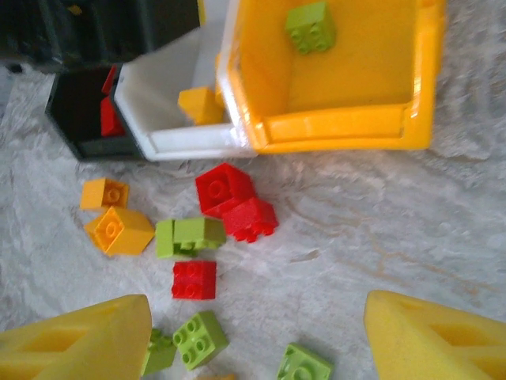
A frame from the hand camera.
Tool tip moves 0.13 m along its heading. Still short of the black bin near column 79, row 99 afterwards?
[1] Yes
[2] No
[1]
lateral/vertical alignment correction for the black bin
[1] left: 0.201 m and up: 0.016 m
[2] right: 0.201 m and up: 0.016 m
[1]
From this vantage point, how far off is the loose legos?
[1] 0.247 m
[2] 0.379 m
[1]
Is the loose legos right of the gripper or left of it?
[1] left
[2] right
[1]
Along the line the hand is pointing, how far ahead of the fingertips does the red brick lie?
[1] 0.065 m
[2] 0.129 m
[2]
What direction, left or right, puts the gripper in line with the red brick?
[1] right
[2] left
[2]
